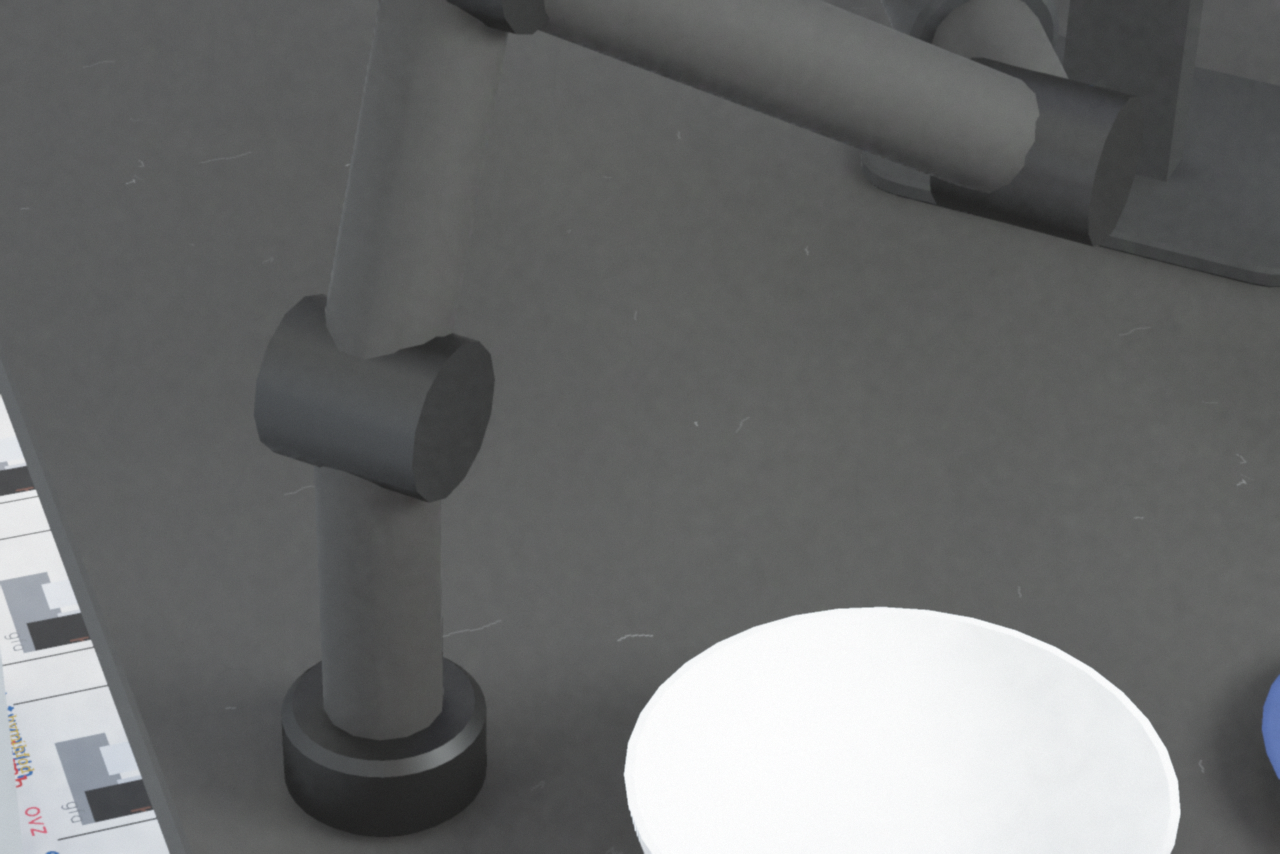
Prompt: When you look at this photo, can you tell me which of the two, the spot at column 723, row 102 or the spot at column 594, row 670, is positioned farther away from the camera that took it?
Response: spot at column 723, row 102

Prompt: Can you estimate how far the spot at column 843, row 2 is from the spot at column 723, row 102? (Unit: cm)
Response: 12

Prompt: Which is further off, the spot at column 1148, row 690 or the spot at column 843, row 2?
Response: spot at column 843, row 2

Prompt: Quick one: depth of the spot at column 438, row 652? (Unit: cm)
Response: 114

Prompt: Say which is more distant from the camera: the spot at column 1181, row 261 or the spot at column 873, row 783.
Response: spot at column 1181, row 261

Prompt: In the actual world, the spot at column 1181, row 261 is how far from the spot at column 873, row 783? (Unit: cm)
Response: 40

